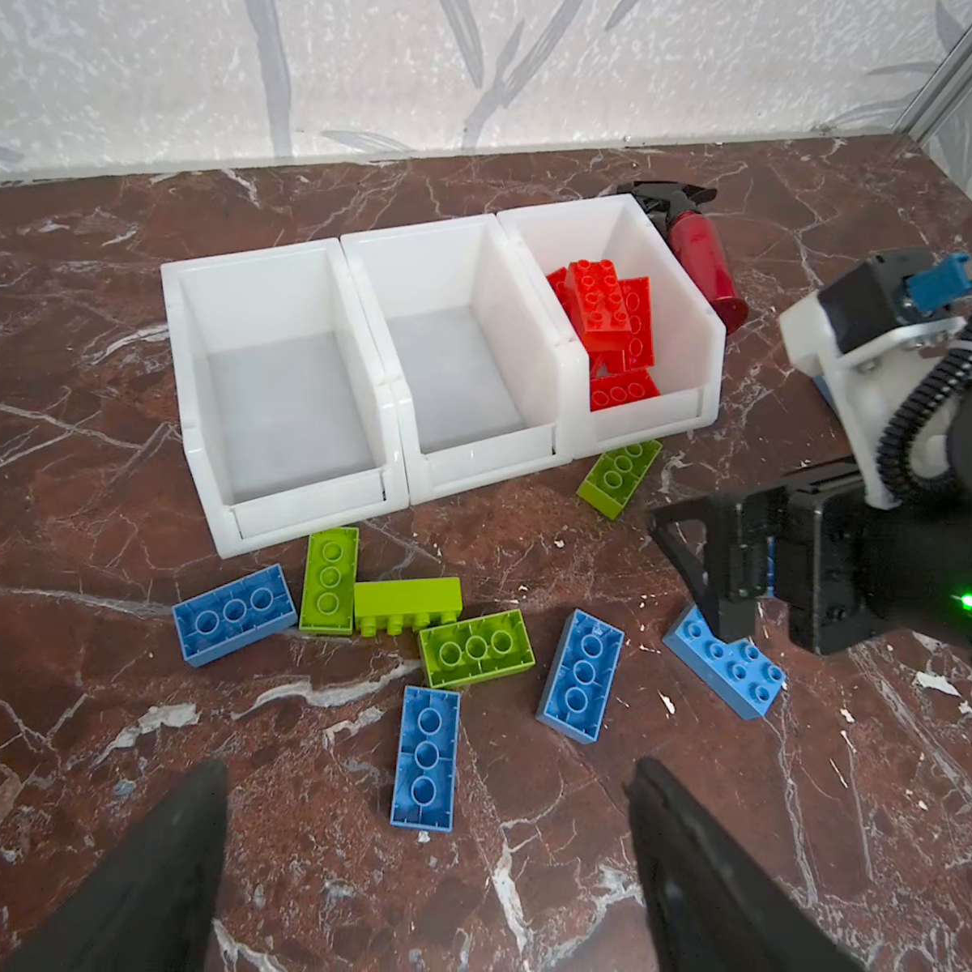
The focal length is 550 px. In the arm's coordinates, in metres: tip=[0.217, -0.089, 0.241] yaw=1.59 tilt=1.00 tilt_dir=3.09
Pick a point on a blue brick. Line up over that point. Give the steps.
Blue brick: at (424, 758)
Spot straight below the gripper: (379, 817)
Error right in the image ≈ 0.023 m
Error up in the image ≈ 0.026 m
Image right, in the arm's axes = (cos(yaw), sin(yaw)) = (cos(1.59), sin(1.59)) = (-0.019, 1.000)
Image up, in the arm's axes = (-sin(yaw), cos(yaw)) = (-1.000, -0.019)
Move = error right × image right + error up × image up = 0.023 × (-0.019, 1.000) + 0.026 × (-1.000, -0.019) = (-0.026, 0.023) m
Target = tip + move = (0.217, -0.089) + (-0.026, 0.023) = (0.191, -0.066) m
Length of the move = √((-0.026)² + 0.023²) = 0.035 m
Lined up already (within 0.02 m)? 0.035 ≥ 0.02, so no
